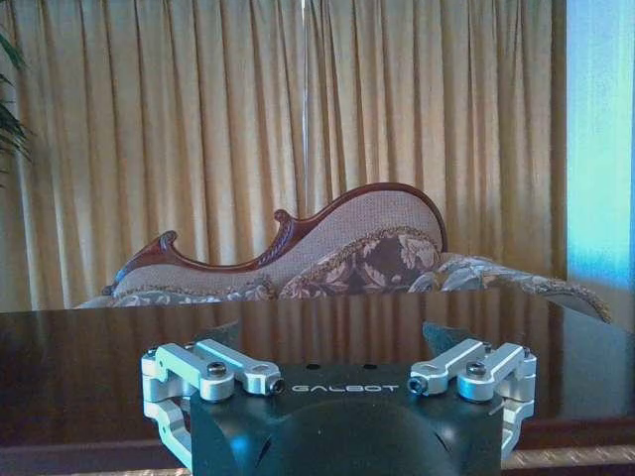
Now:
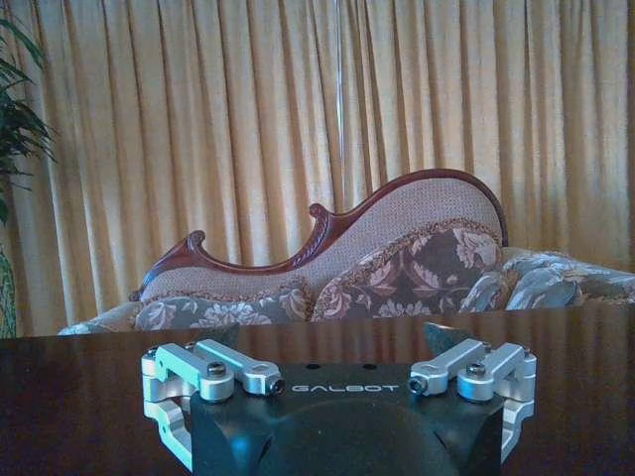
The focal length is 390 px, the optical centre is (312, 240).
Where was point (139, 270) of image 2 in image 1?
[108, 266]
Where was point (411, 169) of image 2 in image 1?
[367, 181]
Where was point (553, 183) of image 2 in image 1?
[490, 198]
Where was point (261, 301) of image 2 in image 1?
[229, 296]
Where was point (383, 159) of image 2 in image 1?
[343, 171]
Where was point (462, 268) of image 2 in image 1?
[405, 269]
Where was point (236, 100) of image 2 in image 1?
[209, 110]
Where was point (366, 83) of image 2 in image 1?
[330, 102]
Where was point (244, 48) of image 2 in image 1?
[218, 62]
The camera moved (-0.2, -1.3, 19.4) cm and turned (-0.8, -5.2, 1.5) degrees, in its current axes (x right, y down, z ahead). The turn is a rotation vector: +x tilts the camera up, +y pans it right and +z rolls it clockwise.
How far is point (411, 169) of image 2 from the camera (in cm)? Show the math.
In image 1: (367, 181)
Lens distortion: small
Without the rotation = (367, 181) rotated by (0.8, 5.2, -1.5) degrees = (402, 172)
Disparity in x = 402 - 411 = -9 px, too small to triangulate
Depth ≈ 223.0 cm
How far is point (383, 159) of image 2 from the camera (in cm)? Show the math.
In image 1: (343, 171)
Lens distortion: small
Without the rotation = (343, 171) rotated by (0.8, 5.2, -1.5) degrees = (377, 163)
Disparity in x = 377 - 383 = -6 px, too small to triangulate
Depth ≈ 222.6 cm
